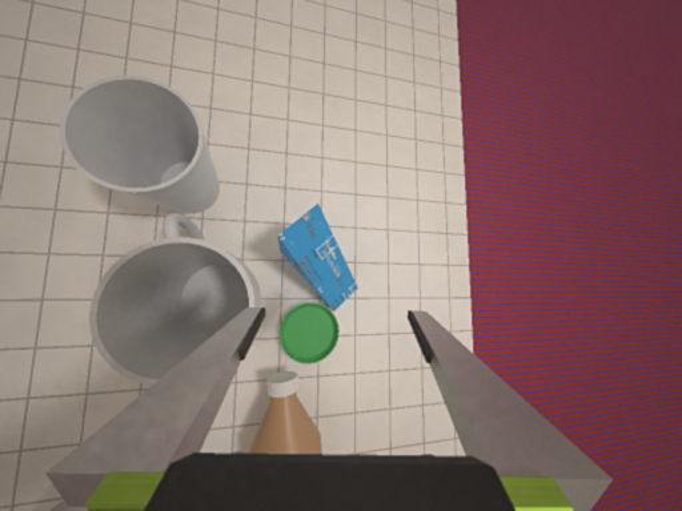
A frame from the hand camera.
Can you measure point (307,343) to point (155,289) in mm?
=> 162 mm.
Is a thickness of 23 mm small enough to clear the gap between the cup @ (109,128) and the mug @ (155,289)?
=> No.
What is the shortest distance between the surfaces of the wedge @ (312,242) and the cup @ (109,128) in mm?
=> 80 mm.
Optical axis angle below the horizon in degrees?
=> 76°.
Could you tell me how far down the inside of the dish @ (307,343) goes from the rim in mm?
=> 8 mm.
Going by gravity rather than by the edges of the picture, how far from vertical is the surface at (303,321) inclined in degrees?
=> 90°.
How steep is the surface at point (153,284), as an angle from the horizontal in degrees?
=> 87°.
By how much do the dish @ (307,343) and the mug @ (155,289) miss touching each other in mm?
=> 29 mm.
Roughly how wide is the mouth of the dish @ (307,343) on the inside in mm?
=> 66 mm.
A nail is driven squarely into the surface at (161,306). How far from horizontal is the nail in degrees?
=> 5°.
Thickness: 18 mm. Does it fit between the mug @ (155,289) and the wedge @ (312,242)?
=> Yes.
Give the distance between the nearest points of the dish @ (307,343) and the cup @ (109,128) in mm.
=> 149 mm.
